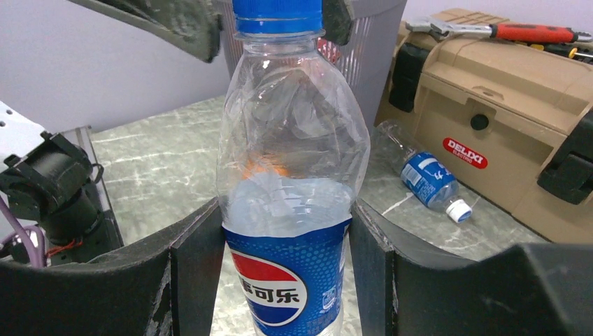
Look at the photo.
With point <286, 56> set to zero depth, point <226, 280> sits at 294 mm.
Judging by eye, point <468, 245> is 438 mm from the camera.
Along the camera's viewing axis, point <136, 128> is 652 mm out.
From the lens, point <479, 102> is about 429 mm away.
Point <478, 84> sits 418 mm from the camera.
Point <570, 76> lies at roughly 368 mm from the camera.
